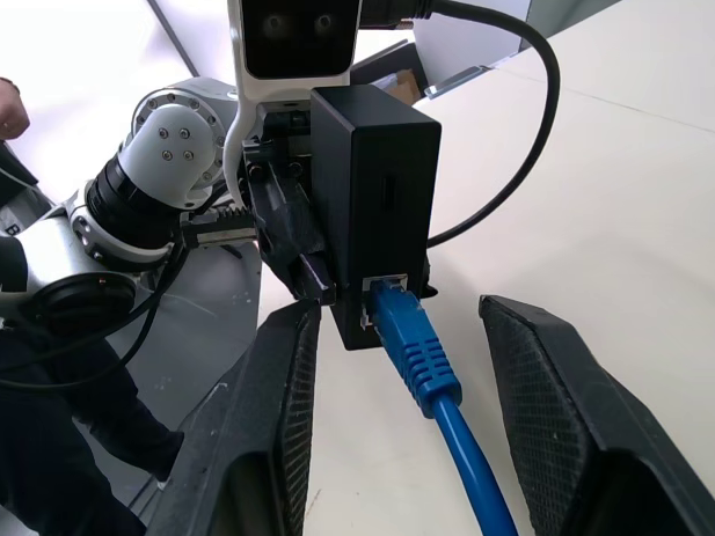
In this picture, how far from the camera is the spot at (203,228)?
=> about 8.1 in
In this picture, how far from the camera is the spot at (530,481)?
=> about 2.9 in
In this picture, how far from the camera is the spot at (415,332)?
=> about 4.2 in
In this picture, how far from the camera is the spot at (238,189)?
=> about 7.4 in
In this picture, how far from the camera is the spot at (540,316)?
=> about 3.2 in
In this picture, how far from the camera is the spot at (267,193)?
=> about 6.5 in
